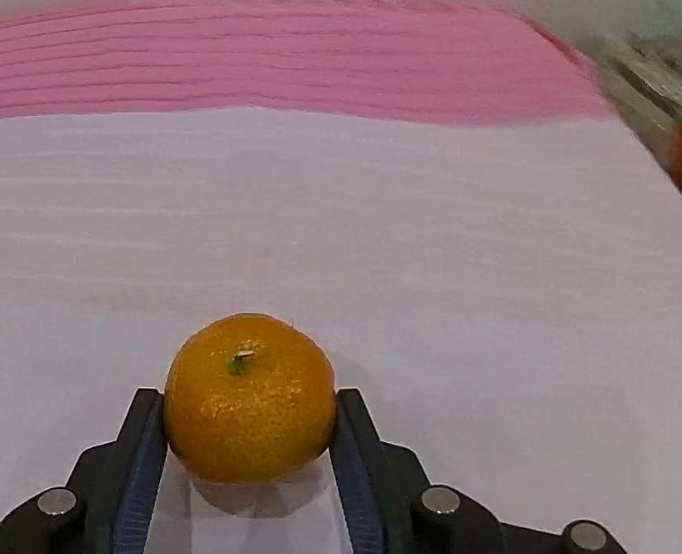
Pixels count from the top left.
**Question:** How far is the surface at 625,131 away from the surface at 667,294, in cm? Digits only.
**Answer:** 12.5

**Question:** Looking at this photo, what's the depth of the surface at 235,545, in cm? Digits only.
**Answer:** 12.0

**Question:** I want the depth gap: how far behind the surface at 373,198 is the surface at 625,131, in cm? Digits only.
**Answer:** 5.9

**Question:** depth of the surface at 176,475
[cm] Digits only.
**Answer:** 13.0

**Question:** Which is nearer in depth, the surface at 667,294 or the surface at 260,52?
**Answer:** surface at 667,294

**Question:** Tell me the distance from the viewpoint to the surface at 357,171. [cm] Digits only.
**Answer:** 23.0

